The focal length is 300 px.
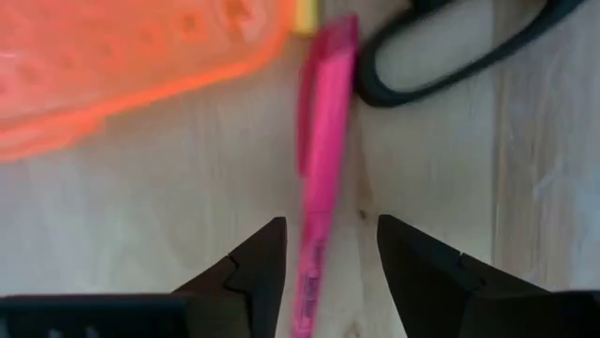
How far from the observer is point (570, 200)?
102mm

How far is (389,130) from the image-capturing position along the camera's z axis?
4.14 inches

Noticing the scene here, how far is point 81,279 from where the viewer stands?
5.88 inches

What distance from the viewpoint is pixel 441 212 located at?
0.362ft

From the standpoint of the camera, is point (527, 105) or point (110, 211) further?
point (110, 211)

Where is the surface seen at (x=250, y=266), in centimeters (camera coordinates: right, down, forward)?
(-1.2, 2.1, 6.8)

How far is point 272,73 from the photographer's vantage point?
0.348 ft

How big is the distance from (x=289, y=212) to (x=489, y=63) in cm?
8.4

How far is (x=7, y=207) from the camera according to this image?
144mm

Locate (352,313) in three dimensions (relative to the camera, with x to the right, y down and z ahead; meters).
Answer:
(0.021, 0.060, 0.129)

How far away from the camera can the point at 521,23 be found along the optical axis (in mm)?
89

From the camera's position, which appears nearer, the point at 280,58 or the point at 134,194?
the point at 280,58

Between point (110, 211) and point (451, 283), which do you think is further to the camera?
point (110, 211)

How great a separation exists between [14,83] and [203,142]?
77mm

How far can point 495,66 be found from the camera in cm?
9.4

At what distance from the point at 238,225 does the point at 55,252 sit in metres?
0.098

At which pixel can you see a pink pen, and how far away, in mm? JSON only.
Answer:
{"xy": [323, 141], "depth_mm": 101}

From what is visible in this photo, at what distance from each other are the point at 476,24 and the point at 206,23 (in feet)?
0.280
